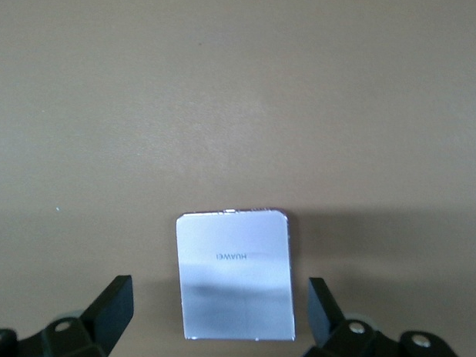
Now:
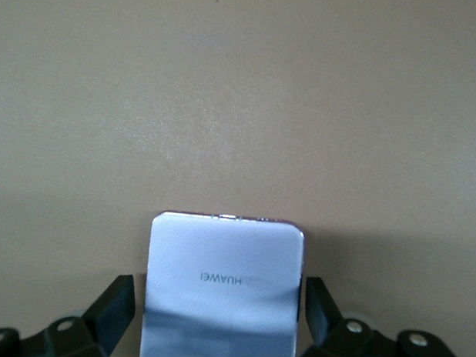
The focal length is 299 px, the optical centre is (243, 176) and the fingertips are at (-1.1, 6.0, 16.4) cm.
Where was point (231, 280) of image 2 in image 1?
[239, 256]
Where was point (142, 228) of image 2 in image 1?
[168, 226]
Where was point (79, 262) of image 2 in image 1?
[127, 257]
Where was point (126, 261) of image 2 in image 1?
[160, 252]
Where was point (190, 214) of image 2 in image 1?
[202, 213]
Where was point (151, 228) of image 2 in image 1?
[176, 226]
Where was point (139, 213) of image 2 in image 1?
[164, 216]
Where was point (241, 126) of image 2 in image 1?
[234, 130]
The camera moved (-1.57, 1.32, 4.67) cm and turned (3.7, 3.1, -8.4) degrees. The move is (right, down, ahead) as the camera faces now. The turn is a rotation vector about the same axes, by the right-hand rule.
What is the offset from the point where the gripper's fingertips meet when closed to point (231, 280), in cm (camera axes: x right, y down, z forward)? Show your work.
In image 1: (239, 256)
Lens distortion: small
Corrected for the turn = (239, 256) rotated by (-3.7, -3.1, 8.4) degrees = (209, 275)
Disparity in x = 209 − 231 = -22 px
Pixels from centre = 209 − 243 = -34 px
Depth = (focal length × move right − pixels from centre × move ahead) ÷ disparity = (299 × (-1.57) − (-34) × 4.67) ÷ (-22) = (-469.43 − (-158.78)) ÷ (-22) = -310.65 ÷ (-22) = 14.1 cm
Right of the camera = (x − centre x) × depth ÷ focal length = (231 − 243) × 14.1 ÷ 299 = -0.6 cm
Down from the camera = (y − centre y) × depth ÷ focal length = (280 − 176) × 14.1 ÷ 299 = 4.9 cm
From the fingertips = (right, down, depth) − fingertips = (-0.6, 4.9, 14.1) − (-1.1, 6.0, 16.4) = (0.5, -1.1, -2.3) cm
Between the fingers? maybe
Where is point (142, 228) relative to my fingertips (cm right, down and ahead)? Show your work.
In image 1: (168, 226)
Lens distortion: small
Corrected for the turn = (168, 226) rotated by (-3.7, -3.1, 8.4) degrees = (141, 234)
Disparity in y = 234 − 228 = 6 px, too small to triangulate
Depth by eye ≈ 16.0 cm
Right of the camera = (x − centre x) × depth ÷ focal length = (142 − 243) × 16.0 ÷ 299 = -5.4 cm
Down from the camera = (y − centre y) × depth ÷ focal length = (228 − 176) × 16.0 ÷ 299 = 2.8 cm
From the fingertips = (right, down, depth) − fingertips = (-5.4, 2.8, 16.0) − (-1.1, 6.0, 16.4) = (-4.3, -3.2, -0.4) cm
Between the fingers? no
